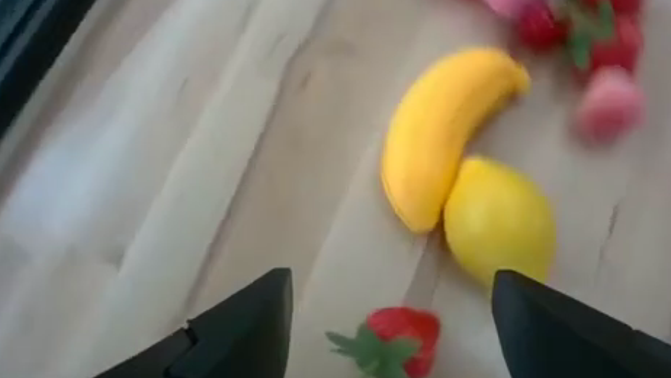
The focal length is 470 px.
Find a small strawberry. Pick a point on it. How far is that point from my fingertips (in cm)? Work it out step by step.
Where the fingertips would meet: at (394, 289), depth ≈ 11.0 cm
Small strawberry: at (391, 348), depth ≈ 19.6 cm
Forward = object depth - fingertip depth = 19.6 - 11.0 = 8.6 cm
Right of the fingertips ≈ 0.7 cm
Down from the fingertips ≈ 4.0 cm
Distance = √(forward² + right² + down²) = √(8.6² + 0.7² + 4.0²) = 9.5 cm
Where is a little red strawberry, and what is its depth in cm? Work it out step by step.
Position in the image: (542, 29)
Opposite edges: (523, 11), (557, 45)
Span in the image = √((557 - 523)² + (45 - 11)²) = 48 px
True span ≈ 2.4 cm
Depth = focal length · true span / span in the image = 470 · 2.4 / 48 = 23.5 cm
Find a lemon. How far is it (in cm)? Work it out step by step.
Position in the image: (500, 228)
Opposite edges: (444, 206), (555, 250)
Span in the image = √((555 - 444)² + (250 - 206)²) = 119 px
True span ≈ 4.8 cm
Depth = focal length · true span / span in the image = 470 · 4.8 / 119 = 19.0 cm
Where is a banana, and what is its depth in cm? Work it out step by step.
Position in the image: (471, 83)
Opposite edges: (390, 204), (495, 50)
Span in the image = √((495 - 390)² + (204 - 50)²) = 186 px
True span ≈ 8.7 cm
Depth = focal length · true span / span in the image = 470 · 8.7 / 186 = 22.0 cm
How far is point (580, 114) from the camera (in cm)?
22.4
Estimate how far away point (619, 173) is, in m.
0.220
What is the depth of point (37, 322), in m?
0.222
